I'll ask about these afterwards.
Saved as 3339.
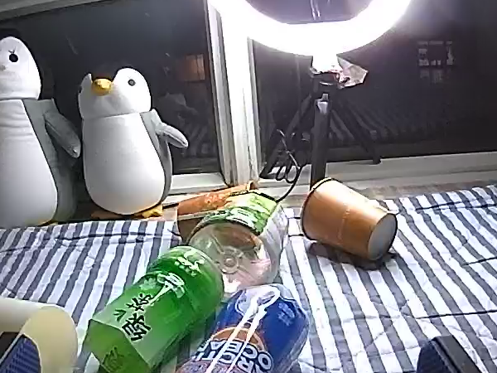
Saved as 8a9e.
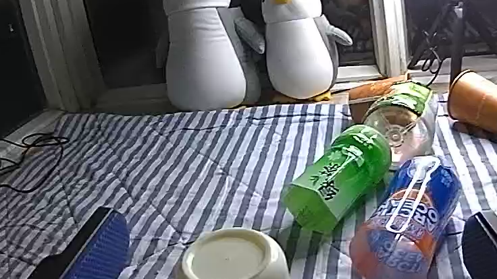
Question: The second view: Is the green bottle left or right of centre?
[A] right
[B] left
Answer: A

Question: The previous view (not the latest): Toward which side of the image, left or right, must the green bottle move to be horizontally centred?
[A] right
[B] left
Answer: A

